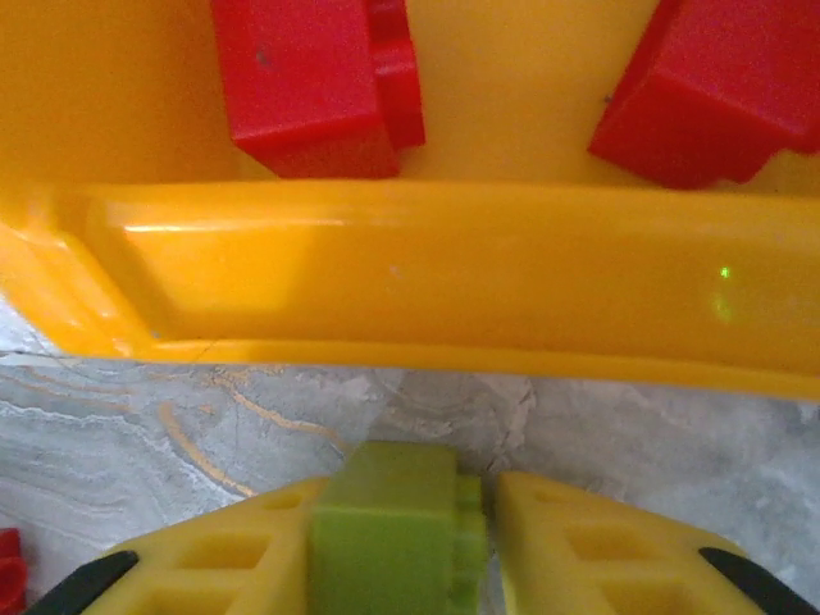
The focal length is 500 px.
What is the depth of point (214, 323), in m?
0.060
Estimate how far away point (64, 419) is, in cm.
10.6
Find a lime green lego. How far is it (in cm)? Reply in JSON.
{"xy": [391, 538], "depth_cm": 6.6}
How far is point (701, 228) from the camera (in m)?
0.047
